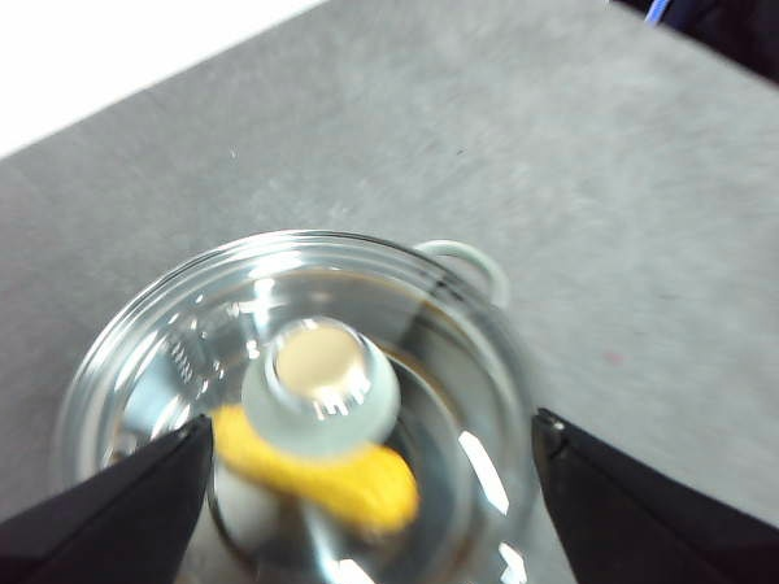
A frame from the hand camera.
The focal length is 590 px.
The arm's lateral step to align the jaws with the lid @ x=351, y=347 is 1.0 cm to the left.
The forward offset of the lid @ x=351, y=347 from the gripper's fingertips along the gripper's pointing direction is 12.4 cm.
